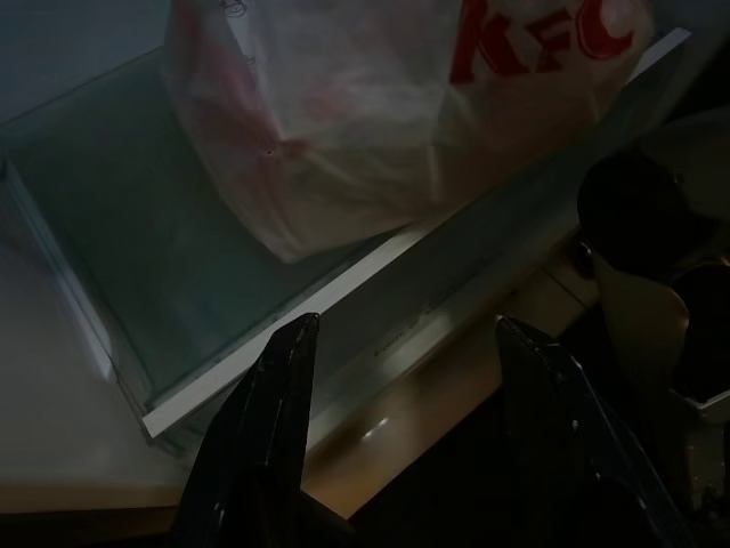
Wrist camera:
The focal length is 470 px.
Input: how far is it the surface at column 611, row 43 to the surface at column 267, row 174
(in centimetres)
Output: About 17.3 cm
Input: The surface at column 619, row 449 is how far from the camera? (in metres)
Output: About 0.070 m
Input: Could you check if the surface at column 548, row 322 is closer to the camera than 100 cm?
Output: Yes
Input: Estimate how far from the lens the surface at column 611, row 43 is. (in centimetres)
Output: About 21.7 cm
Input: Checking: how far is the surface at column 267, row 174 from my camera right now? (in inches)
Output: About 7.8 in
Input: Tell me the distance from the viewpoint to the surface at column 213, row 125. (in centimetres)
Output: About 20.8 cm
